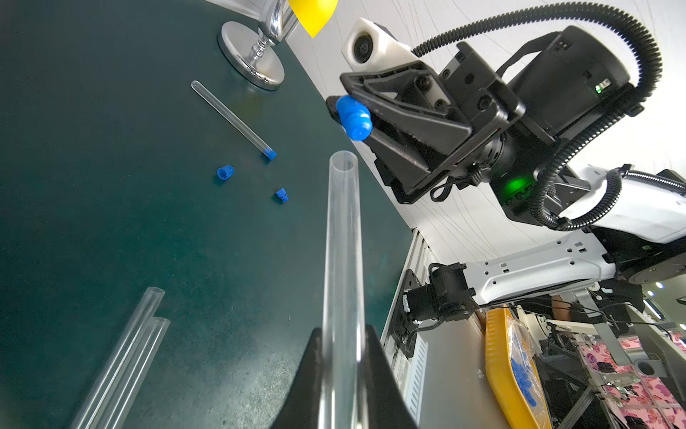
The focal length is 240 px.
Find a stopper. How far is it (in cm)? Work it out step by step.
Pixel: (354, 118)
Edges: (342, 96), (367, 137)
Size in the image = √((367 - 342)² + (137 - 96)²) = 48 px
Real size ≈ 2.6 cm
Depth = focal length · real size / size in the image = 240 · 2.6 / 48 = 13.0 cm
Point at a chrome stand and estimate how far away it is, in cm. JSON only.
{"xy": [252, 56], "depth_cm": 50.4}
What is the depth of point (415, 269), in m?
0.660
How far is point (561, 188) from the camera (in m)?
0.233
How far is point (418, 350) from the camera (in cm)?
50.0
